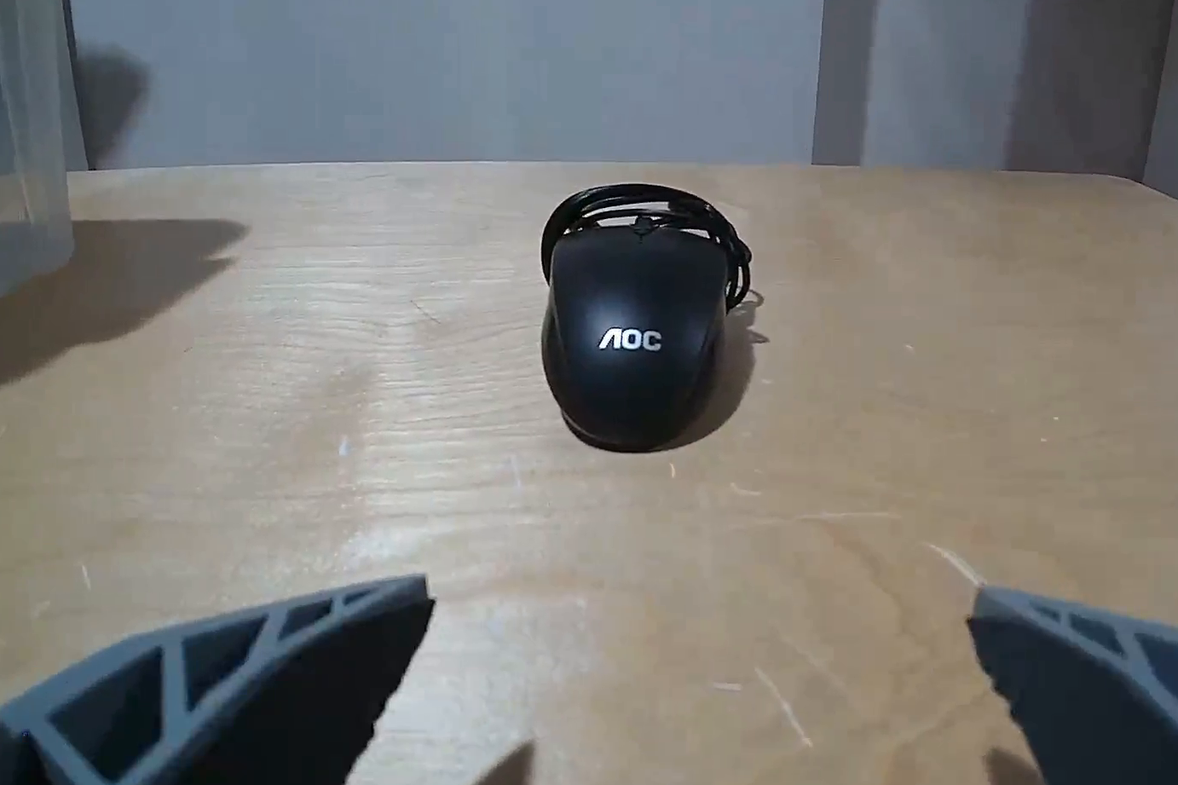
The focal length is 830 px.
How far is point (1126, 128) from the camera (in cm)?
166.9
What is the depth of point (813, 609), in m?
0.176
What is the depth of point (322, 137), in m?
1.442
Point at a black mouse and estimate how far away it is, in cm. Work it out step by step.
Position in the image: (646, 269)
Opposite edges: (545, 317), (724, 317)
Span in the image = 724 - 545 = 179 px
Actual span ≈ 5.3 cm
Depth = focal length × actual span / span in the image = 830 × 5.3 / 179 = 24.6 cm
